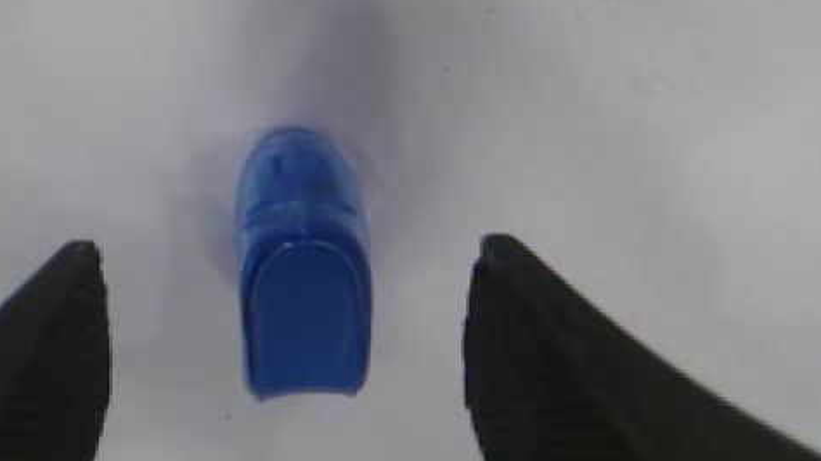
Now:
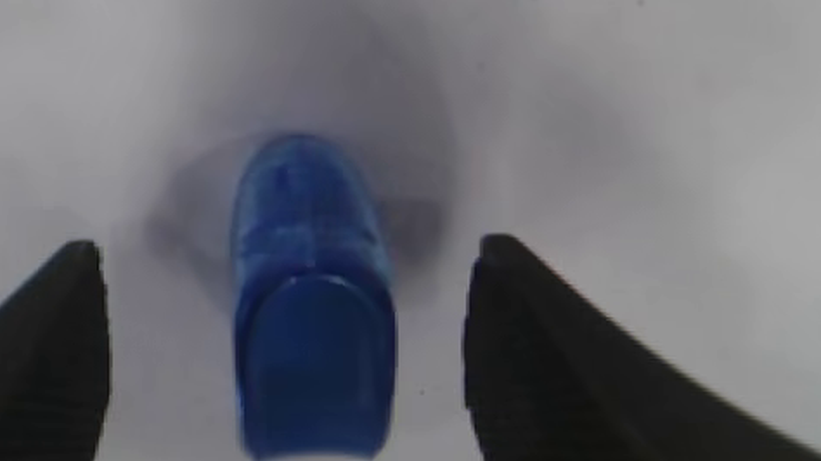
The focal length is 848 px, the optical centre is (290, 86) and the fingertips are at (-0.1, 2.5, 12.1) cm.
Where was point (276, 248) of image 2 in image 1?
[273, 220]
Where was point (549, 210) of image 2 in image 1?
[513, 188]
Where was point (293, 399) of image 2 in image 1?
[289, 344]
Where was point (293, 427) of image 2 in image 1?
[290, 368]
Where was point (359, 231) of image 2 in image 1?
[342, 205]
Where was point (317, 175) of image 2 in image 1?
[307, 162]
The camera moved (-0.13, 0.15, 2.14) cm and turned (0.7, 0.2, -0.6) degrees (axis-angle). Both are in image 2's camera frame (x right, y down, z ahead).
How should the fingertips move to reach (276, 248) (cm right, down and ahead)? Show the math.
Match in image 1: (273, 220)
Lens distortion: small
With the camera's turn undone = (273, 220) rotated by (-0.7, -0.2, 0.6) degrees = (269, 230)
Parallax in y = 230 − 248 = -18 px
Pixels from centre = 230 − 86 = 144 px
Depth = (focal length × move down − pixels from centre × move ahead) ÷ parallax = (848 × 0.15 − 144 × 2.14) ÷ (-18) = (127.2 − 308.16) ÷ (-18) = -180.96 ÷ (-18) = 10.1 cm
Right of the camera = (x − centre x) × depth ÷ focal length = (276 − 290) × 10.1 ÷ 848 = -0.2 cm
Down from the camera = (y − centre y) × depth ÷ focal length = (248 − 86) × 10.1 ÷ 848 = 1.9 cm
From the fingertips = (right, down, depth) − fingertips = (-0.2, 1.9, 10.1) − (-0.1, 2.5, 12.1) = (-0.1, -0.6, -2.0) cm
Between the fingers? maybe
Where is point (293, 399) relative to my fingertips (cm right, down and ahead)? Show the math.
Match in image 1: (289, 344)
Lens distortion: small
With the camera's turn undone = (289, 344) rotated by (-0.7, -0.2, 0.6) degrees = (283, 355)
Parallax in y = 355 − 399 = -44 px
Pixels from centre = 355 − 86 = 269 px
Depth = (focal length × move down − pixels from centre × move ahead) ÷ parallax = (848 × 0.15 − 269 × 2.14) ÷ (-44) = (127.2 − 575.66) ÷ (-44) = -448.46 ÷ (-44) = 10.2 cm
Right of the camera = (x − centre x) × depth ÷ focal length = (293 − 290) × 10.2 ÷ 848 = 0.0 cm
Down from the camera = (y − centre y) × depth ÷ focal length = (399 − 86) × 10.2 ÷ 848 = 3.8 cm
From the fingertips = (right, down, depth) − fingertips = (0.0, 3.8, 10.2) − (-0.1, 2.5, 12.1) = (0.1, 1.3, -1.9) cm
Between the fingers? yes
